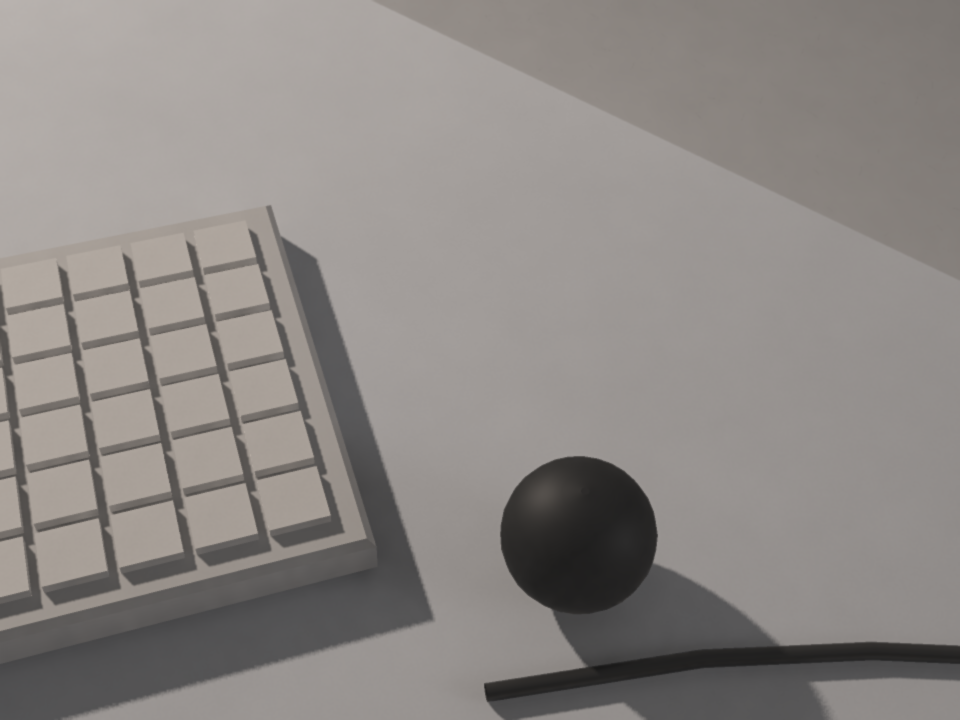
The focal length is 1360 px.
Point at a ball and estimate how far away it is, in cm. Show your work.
Location: (578, 535)
Endpoints: (500, 535), (657, 535)
Size in pixels = 657 - 500 = 157 px
True size ≈ 3.9 cm
Distance = focal length * true size / size in pixels = 1360 * 3.9 / 157 = 33.8 cm
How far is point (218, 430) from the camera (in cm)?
36.6
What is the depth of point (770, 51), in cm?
182.6
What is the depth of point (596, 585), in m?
0.33
